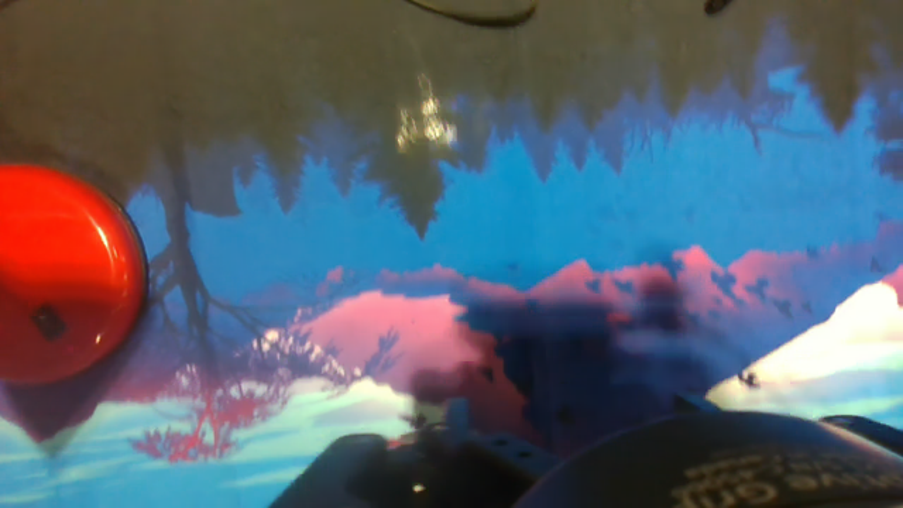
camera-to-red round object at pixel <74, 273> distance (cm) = 39.6
